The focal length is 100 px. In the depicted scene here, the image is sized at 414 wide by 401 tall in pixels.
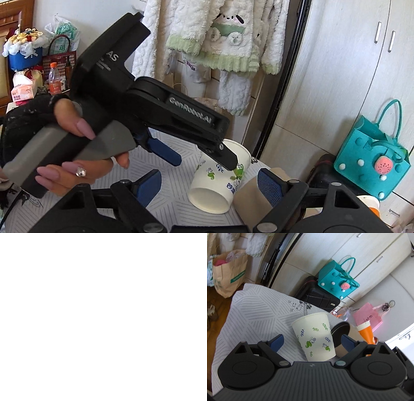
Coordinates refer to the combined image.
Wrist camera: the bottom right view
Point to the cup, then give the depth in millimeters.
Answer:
(315, 336), 149 millimeters

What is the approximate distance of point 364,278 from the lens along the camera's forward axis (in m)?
0.90

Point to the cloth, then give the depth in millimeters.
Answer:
(249, 310), 148 millimeters

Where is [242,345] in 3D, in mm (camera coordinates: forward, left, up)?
(74, 68, -33)

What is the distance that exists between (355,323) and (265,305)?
109.4 centimetres

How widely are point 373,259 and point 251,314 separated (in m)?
1.06

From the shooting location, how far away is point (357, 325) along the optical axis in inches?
39.93

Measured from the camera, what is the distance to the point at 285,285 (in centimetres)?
90.4

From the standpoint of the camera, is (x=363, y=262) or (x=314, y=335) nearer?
(x=314, y=335)

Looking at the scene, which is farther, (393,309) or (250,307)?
(393,309)

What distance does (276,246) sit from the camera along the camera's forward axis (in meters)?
0.77

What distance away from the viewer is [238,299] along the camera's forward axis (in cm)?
14.0

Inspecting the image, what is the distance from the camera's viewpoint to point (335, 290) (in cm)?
76.7

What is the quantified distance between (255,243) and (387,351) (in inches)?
33.48

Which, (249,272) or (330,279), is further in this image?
(249,272)

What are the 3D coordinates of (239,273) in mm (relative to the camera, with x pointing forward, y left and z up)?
(581, 591, 323)

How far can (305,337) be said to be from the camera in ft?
0.50

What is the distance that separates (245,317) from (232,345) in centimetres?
5.5

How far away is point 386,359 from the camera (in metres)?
0.05
